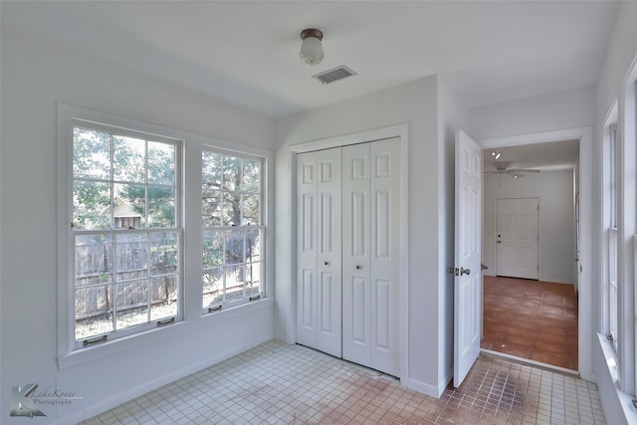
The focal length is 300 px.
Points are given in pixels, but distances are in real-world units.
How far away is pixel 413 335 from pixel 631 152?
185 cm

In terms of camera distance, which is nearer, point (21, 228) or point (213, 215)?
point (21, 228)

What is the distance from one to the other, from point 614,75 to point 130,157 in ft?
11.0

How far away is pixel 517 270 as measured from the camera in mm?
7141

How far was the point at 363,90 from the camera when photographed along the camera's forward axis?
9.06 feet

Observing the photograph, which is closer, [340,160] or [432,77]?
[432,77]

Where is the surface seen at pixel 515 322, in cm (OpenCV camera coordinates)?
(261, 147, 405)

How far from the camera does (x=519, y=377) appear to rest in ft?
8.83

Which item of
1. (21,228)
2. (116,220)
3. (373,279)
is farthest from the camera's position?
(373,279)

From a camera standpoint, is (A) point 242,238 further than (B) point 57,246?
Yes

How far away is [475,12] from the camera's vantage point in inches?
66.5

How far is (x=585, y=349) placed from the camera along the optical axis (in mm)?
2650

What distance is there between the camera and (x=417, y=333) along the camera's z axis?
253 centimetres

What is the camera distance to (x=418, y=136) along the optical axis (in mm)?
2541

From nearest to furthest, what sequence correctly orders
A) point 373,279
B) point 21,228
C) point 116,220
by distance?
point 21,228 < point 116,220 < point 373,279

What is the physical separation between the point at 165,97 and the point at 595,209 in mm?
3773

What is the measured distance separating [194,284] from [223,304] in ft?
1.41

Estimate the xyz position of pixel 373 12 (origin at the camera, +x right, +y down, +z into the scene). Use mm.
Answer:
(307, -1110, 1692)

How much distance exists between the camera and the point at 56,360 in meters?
2.02

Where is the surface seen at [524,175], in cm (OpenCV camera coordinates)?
(476, -85, 706)

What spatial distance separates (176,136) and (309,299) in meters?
2.08

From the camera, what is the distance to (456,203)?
8.21 ft

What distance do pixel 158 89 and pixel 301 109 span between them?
137 centimetres
